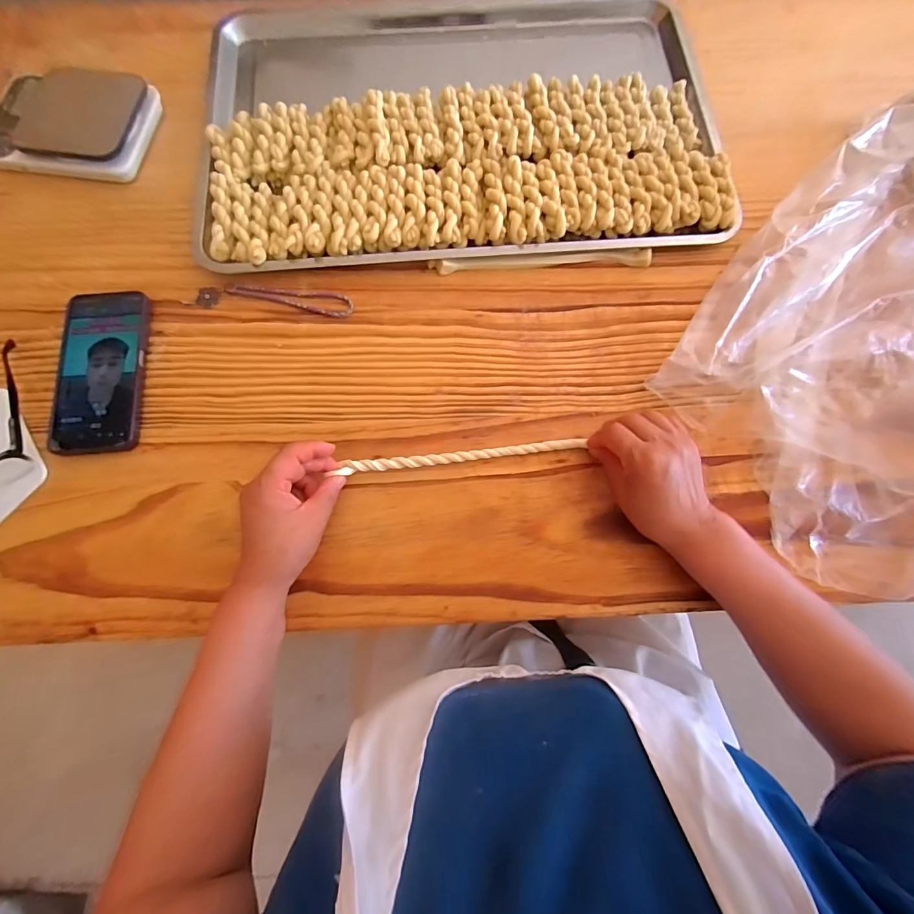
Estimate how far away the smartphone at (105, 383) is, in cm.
41.3
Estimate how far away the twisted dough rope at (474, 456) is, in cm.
39.5
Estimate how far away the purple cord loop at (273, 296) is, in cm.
44.3
